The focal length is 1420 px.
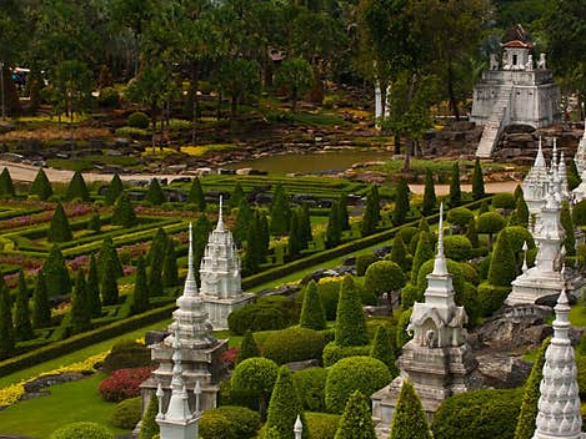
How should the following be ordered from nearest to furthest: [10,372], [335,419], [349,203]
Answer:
[335,419]
[10,372]
[349,203]

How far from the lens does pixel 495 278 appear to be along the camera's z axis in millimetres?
48106

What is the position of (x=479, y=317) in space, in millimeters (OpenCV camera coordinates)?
(5936, 3132, 45492)

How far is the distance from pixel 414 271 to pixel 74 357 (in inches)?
451

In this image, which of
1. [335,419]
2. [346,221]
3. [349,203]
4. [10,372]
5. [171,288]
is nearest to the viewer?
[335,419]

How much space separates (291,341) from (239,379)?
526 centimetres

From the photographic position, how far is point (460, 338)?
3470cm

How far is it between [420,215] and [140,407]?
36.4m

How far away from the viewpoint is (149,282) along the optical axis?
170ft

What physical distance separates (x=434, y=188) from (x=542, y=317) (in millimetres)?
36105

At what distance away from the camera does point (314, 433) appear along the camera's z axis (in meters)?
32.7

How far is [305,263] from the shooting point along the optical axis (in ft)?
195

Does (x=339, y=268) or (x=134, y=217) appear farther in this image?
(x=134, y=217)

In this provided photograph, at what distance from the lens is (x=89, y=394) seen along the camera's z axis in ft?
133

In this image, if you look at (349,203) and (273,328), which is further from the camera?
(349,203)

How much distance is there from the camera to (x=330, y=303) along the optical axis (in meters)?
47.4

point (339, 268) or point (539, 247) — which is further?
point (339, 268)

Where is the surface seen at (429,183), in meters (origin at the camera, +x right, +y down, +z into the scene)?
(6.92, -1.80, 72.75)

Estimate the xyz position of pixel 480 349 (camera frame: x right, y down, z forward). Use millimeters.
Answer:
(5310, 3702, 40375)

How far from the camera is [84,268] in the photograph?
177 feet

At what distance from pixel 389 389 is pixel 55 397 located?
37.6 feet

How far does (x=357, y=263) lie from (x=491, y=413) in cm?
2511

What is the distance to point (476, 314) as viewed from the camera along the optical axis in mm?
45304
